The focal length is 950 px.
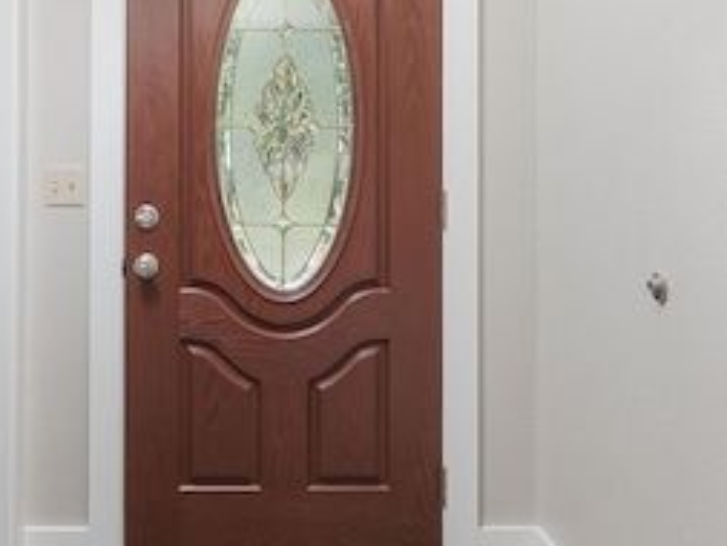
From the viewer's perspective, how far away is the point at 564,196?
2.46m

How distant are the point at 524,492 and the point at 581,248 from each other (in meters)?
0.80

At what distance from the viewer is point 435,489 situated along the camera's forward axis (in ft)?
9.01

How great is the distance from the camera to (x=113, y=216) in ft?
8.45

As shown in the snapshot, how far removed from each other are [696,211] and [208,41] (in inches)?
57.3

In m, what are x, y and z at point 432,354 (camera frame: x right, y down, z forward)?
(0.19, 0.22, 2.72)

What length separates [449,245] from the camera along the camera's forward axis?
2683 millimetres

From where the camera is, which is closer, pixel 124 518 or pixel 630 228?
pixel 630 228

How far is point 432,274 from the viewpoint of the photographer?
106 inches

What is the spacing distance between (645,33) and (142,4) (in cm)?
137

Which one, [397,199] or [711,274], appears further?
[397,199]

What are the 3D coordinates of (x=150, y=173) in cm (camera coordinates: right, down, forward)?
(-59, -28, 259)

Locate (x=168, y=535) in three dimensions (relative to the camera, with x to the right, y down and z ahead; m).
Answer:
(-0.55, 0.73, 2.69)

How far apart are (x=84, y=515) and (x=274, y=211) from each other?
991mm

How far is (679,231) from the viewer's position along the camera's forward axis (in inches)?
69.8

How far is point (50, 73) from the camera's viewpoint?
255cm

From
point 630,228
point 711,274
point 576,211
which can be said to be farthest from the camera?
point 576,211

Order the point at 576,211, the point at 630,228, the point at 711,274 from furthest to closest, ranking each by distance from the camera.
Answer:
the point at 576,211
the point at 630,228
the point at 711,274

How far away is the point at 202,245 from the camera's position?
104 inches

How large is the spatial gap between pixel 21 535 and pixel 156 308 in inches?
27.9

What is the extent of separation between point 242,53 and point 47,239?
0.76m

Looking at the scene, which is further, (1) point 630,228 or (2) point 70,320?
(2) point 70,320

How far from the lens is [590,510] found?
2.31 m
